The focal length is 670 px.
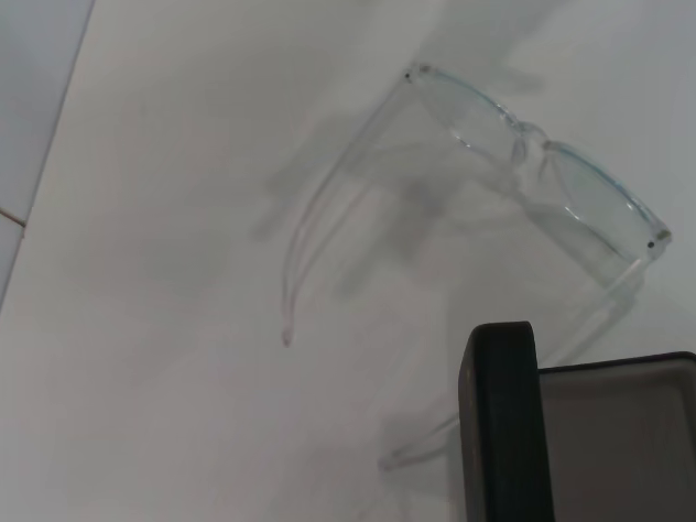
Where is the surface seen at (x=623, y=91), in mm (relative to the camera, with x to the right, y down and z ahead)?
(134, -82, 331)

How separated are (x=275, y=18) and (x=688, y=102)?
262 mm

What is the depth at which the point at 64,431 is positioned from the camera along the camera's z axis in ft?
1.236

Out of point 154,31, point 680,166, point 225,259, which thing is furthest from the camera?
point 154,31

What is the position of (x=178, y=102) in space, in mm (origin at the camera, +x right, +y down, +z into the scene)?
(-115, -107, 457)

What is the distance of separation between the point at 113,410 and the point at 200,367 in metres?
0.056

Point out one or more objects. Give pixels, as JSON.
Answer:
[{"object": "glasses", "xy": [536, 150]}]

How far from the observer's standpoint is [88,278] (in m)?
0.426

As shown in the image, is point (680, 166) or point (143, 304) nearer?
point (680, 166)

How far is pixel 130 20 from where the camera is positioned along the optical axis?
507mm

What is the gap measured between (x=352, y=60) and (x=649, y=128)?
0.176 metres

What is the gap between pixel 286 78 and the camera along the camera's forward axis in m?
0.426

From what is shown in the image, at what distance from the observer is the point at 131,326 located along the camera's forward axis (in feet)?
1.296

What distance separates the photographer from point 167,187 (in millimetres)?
430

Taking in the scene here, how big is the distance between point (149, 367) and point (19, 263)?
13.6 centimetres

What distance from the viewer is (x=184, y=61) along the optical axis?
0.473m

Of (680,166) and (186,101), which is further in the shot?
(186,101)

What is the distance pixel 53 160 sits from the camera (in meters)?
0.467
